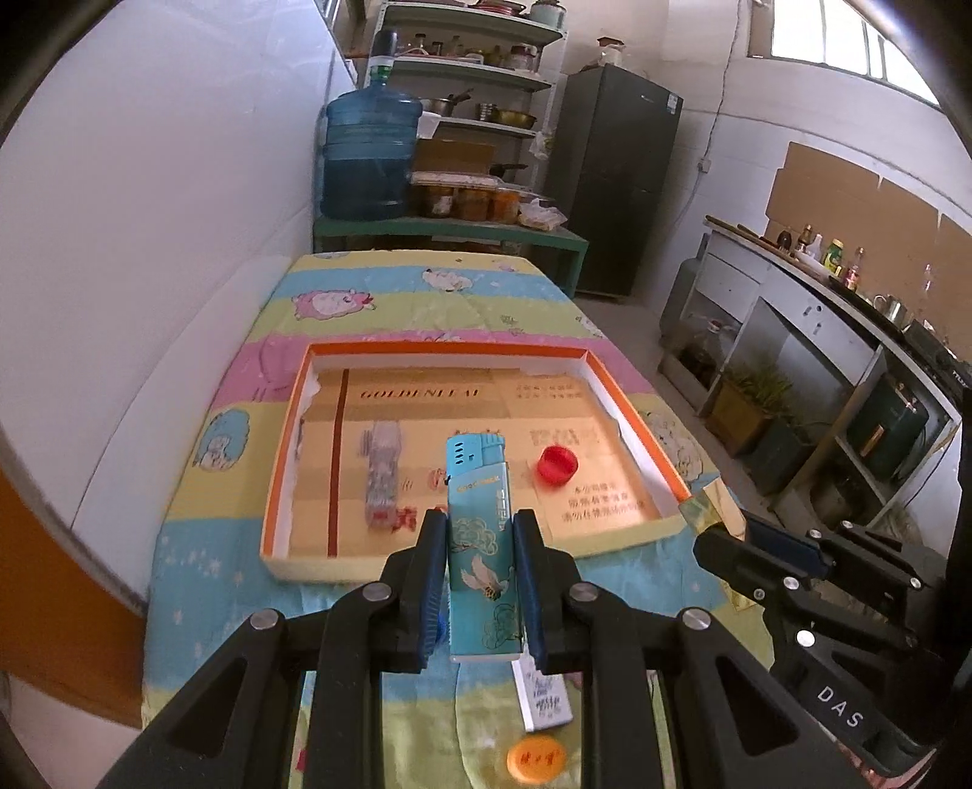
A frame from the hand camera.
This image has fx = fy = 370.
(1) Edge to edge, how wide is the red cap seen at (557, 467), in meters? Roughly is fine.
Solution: 0.03m
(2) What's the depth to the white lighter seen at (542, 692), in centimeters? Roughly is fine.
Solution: 16cm
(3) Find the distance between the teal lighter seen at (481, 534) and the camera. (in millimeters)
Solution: 118mm
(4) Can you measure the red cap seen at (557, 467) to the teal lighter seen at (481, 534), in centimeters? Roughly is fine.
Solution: 19cm
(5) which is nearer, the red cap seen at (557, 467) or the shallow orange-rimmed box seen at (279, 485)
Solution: the shallow orange-rimmed box
